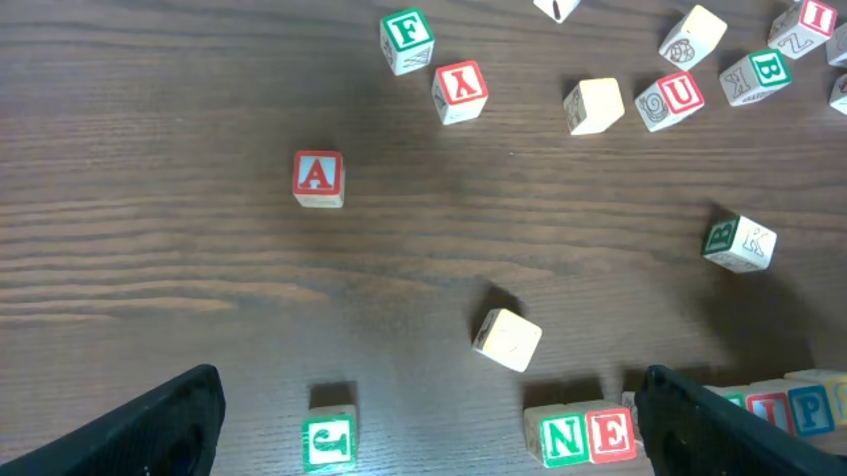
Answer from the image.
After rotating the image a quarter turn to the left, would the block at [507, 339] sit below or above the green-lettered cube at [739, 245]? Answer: Below.
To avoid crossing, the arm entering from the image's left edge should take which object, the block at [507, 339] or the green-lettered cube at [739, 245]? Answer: The block.
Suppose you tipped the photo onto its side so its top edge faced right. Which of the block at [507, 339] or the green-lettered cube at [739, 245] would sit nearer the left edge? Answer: The block.
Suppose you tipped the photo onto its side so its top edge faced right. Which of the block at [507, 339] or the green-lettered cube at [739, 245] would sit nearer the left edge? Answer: The block.
